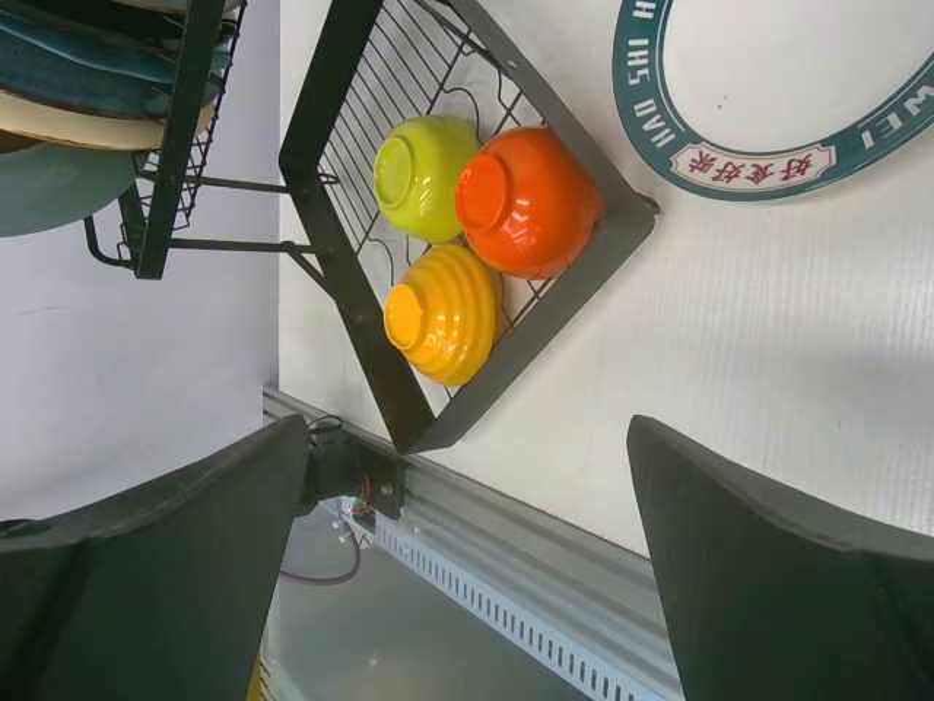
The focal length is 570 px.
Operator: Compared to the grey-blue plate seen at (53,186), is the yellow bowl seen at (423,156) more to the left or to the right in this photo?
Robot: Right
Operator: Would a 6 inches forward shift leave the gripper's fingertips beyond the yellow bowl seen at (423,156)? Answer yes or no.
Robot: No
